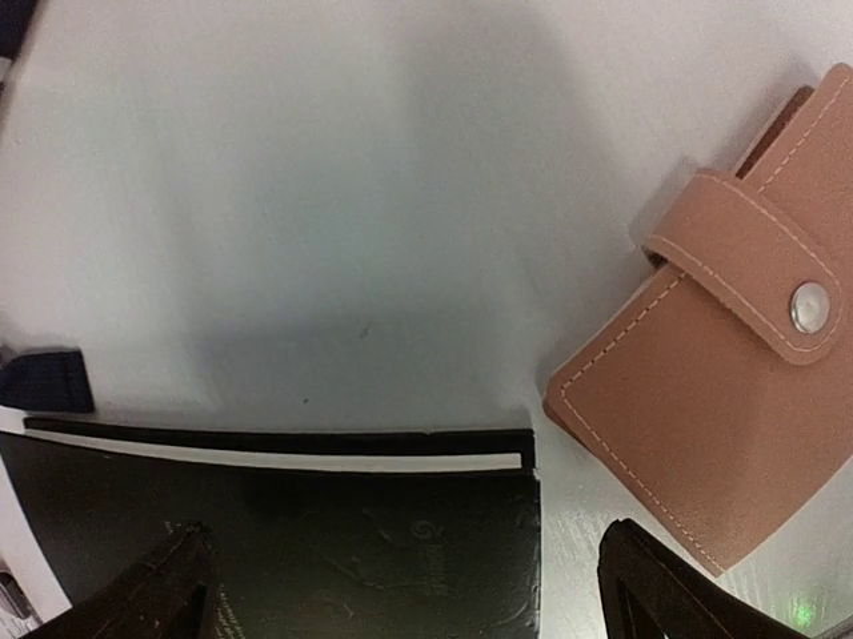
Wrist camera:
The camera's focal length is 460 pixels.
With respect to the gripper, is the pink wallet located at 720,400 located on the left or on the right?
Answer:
Right
